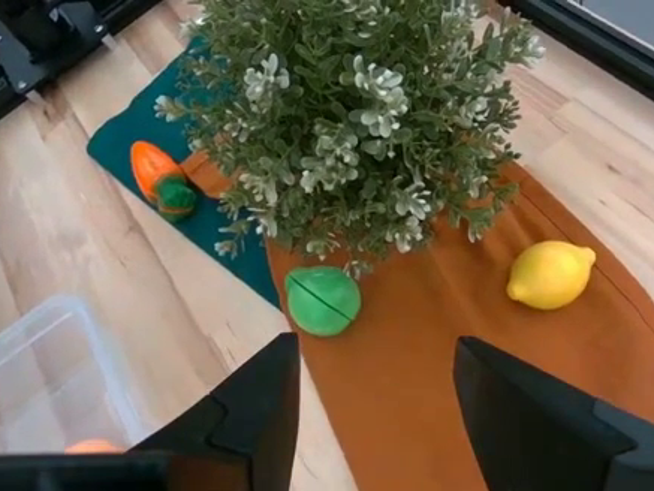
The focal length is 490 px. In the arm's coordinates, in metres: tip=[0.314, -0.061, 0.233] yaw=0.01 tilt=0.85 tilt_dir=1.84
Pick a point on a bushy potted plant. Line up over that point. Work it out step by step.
Bushy potted plant: pixel (350, 105)
Spot straight below the gripper: (440, 457)
Error right in the picture ≈ -0.017 m
Error up in the picture ≈ 0.143 m
Picture right, in the arm's axes = (cos(yaw), sin(yaw)) = (cos(0.01), sin(0.01)) = (1.000, 0.010)
Picture up, in the arm's axes = (-sin(yaw), cos(yaw)) = (-0.010, 1.000)
Move = error right × picture right + error up × picture up = -0.017 × (1.000, 0.010) + 0.143 × (-0.010, 1.000) = (-0.018, 0.143) m
Target = tip + move = (0.314, -0.061) + (-0.018, 0.143) = (0.296, 0.082) m
Distance to move = √((-0.018)² + 0.143²) = 0.144 m
Lined up before the move (within 0.02 m)? 0.144 ≥ 0.02, so no
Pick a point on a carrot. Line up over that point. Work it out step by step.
Carrot: pixel (156, 172)
Spot straight below the gripper: (440, 457)
Error right in the picture ≈ -0.219 m
Error up in the picture ≈ 0.234 m
Picture right, in the arm's axes = (cos(yaw), sin(yaw)) = (cos(0.01), sin(0.01)) = (1.000, 0.010)
Picture up, in the arm's axes = (-sin(yaw), cos(yaw)) = (-0.010, 1.000)
Move = error right × picture right + error up × picture up = -0.219 × (1.000, 0.010) + 0.234 × (-0.010, 1.000) = (-0.221, 0.232) m
Target = tip + move = (0.314, -0.061) + (-0.221, 0.232) = (0.093, 0.171) m
Distance to move = √((-0.221)² + 0.232²) = 0.320 m
Lined up before the move (within 0.02 m)? 0.320 ≥ 0.02, so no
